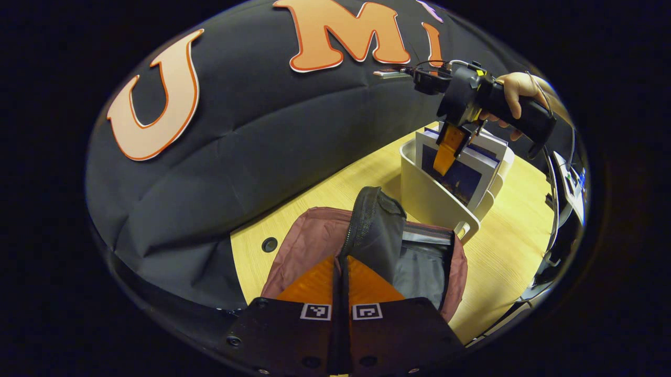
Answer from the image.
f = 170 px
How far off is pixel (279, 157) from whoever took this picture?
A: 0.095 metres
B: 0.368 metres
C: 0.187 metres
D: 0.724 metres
B: 0.368 metres

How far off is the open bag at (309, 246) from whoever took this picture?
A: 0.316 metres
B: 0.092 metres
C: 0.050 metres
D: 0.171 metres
A: 0.316 metres

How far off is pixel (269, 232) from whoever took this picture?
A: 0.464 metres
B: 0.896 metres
A: 0.464 metres

